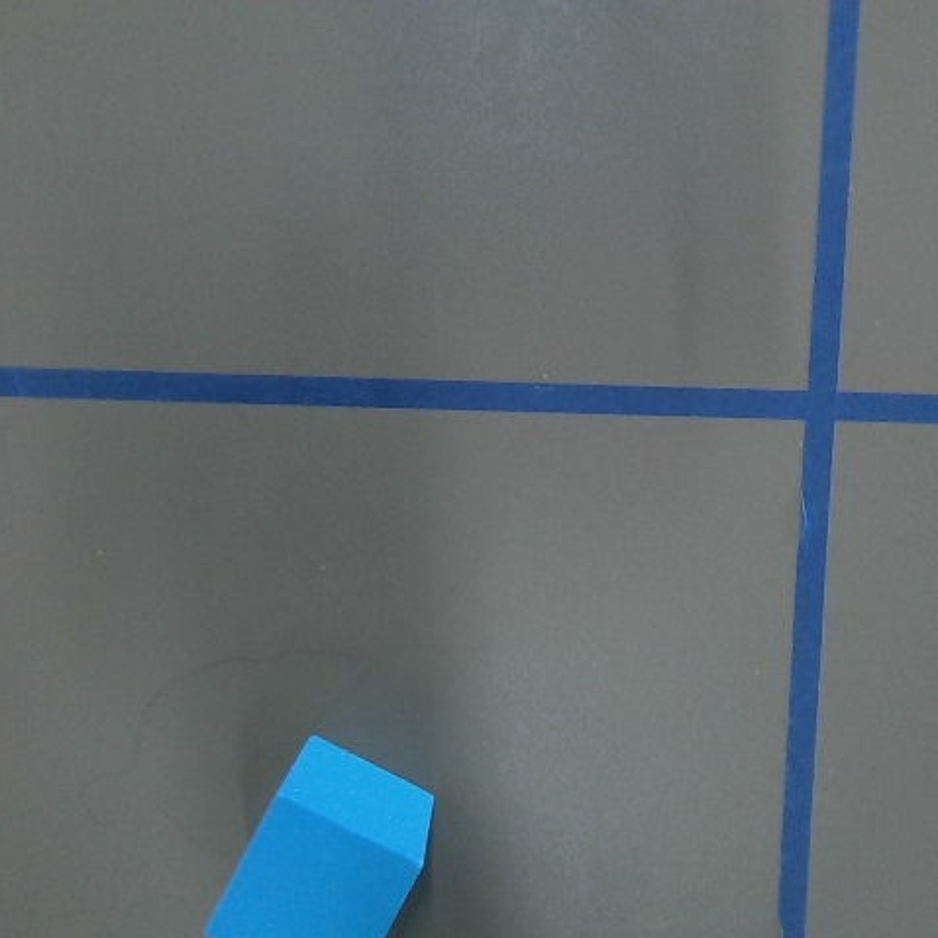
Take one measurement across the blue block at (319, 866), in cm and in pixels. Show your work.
Physical size ≈ 4.9 cm
Opposite edges: (255, 833), (401, 908)
Size in pixels = √((401 - 255)² + (908 - 833)²) = 164 px
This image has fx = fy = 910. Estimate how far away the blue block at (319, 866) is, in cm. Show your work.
Depth = focal length · physical size / size in pixels = 910 · 4.9 / 164 = 27.2 cm
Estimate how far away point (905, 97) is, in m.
0.305
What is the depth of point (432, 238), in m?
0.307
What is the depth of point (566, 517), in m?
0.314
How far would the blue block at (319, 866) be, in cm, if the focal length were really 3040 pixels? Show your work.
Depth = focal length · physical size / size in pixels = 3040 · 4.9 / 164 = 90.8 cm
